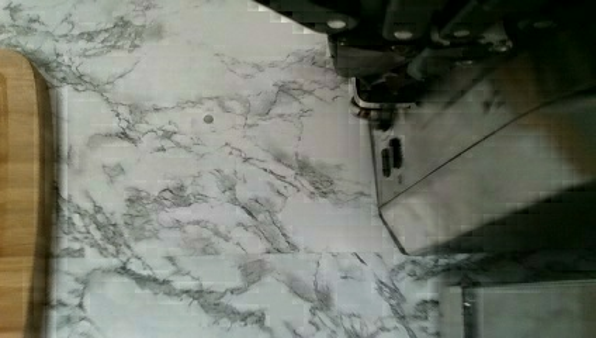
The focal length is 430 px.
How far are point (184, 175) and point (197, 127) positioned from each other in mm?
33

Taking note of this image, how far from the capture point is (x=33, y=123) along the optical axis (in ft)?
0.806

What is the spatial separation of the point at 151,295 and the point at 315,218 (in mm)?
103

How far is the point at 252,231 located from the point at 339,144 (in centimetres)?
8.1

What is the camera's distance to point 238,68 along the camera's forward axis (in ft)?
0.970

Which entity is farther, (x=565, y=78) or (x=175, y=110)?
(x=175, y=110)

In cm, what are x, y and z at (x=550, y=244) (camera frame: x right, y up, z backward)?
(14.1, -4.6, -24.9)

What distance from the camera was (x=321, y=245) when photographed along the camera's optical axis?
263mm

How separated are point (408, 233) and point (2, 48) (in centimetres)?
25.7

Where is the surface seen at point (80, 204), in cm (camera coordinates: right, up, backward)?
(-13.0, -2.3, -25.2)

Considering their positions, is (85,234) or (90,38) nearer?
(85,234)

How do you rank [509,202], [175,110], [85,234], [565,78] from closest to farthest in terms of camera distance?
[565,78], [509,202], [85,234], [175,110]

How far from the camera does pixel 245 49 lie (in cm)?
30.1

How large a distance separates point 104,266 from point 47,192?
53 mm

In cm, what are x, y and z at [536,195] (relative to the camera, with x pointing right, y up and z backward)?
(7.4, -1.0, -13.9)

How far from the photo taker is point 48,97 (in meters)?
0.267

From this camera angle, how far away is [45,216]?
240 millimetres

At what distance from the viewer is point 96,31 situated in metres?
0.291

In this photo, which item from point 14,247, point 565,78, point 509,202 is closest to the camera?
point 565,78

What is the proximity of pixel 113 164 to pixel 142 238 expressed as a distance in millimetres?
50

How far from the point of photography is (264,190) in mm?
270

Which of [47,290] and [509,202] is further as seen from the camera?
[47,290]

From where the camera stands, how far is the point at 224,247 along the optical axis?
0.255 metres
